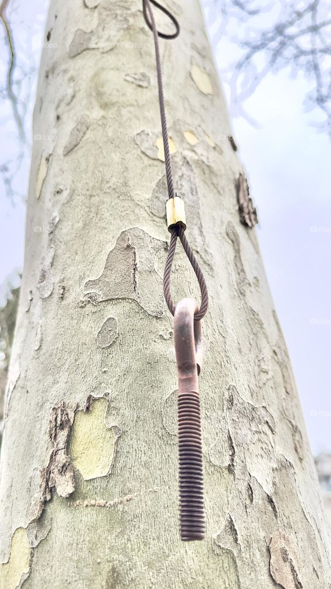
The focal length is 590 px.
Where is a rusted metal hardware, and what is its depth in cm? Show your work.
Pixel: (190, 420)
Edges: (186, 298), (191, 539)
Span in the image = √((191 - 186)² + (539 - 298)²) = 241 px
Real span ≈ 9.9 cm
Depth = focal length · real span / span in the image = 590 · 9.9 / 241 = 24.2 cm
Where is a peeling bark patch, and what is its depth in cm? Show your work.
Pixel: (56, 461)
Edges: (39, 516), (63, 401)
Span in the image = √((63 - 39)² + (516 - 401)²) = 117 px
Real span ≈ 6.0 cm
Depth = focal length · real span / span in the image = 590 · 6.0 / 117 = 30.3 cm
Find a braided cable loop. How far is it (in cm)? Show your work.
Pixel: (195, 268)
Edges: (174, 229), (195, 320)
Span in the image = √((195 - 174)² + (320 - 229)²) = 93 px
Real span ≈ 4.5 cm
Depth = focal length · real span / span in the image = 590 · 4.5 / 93 = 28.5 cm
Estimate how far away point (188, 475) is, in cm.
23.8
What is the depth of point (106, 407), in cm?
30.5
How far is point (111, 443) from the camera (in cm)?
29.7
